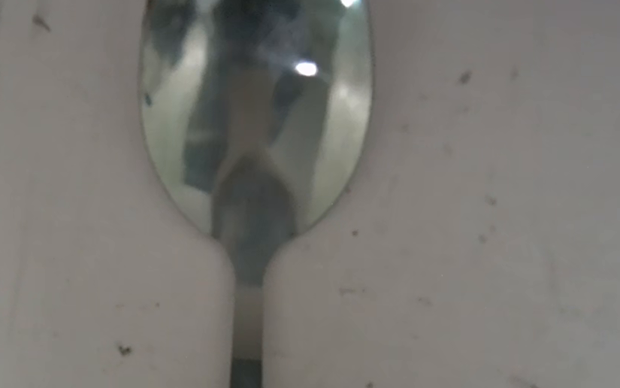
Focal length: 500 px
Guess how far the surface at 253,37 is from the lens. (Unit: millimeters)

I'd estimate 87 millimeters.

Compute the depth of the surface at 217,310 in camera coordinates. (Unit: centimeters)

9.2 centimeters.

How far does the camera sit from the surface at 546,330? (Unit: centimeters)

Its depth is about 9.6 centimeters.

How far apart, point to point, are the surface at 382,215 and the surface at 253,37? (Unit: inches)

My estimate is 1.4 inches.

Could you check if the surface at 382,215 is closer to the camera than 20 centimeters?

yes

